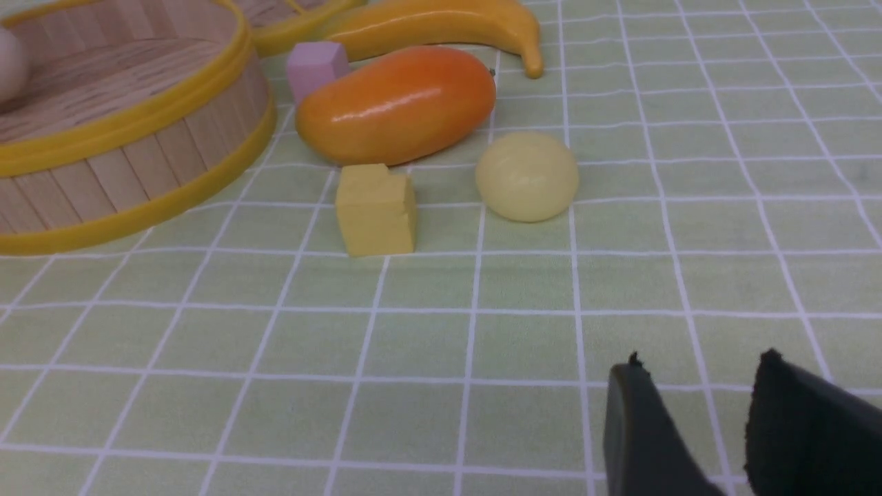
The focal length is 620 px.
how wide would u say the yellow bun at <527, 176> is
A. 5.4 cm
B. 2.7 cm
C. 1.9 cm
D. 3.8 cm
A
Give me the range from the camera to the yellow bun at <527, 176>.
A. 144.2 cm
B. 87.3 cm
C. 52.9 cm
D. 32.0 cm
D
